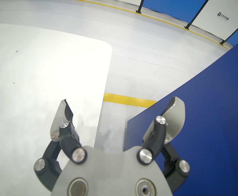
the blue panel at (205, 111) observed depth: 17.6 cm
pixel (138, 70) camera depth: 121.0 cm
true distance pixel (36, 144) to the blue panel at (205, 111): 34.9 cm
farther of pixel (22, 18) and pixel (36, 144): pixel (22, 18)
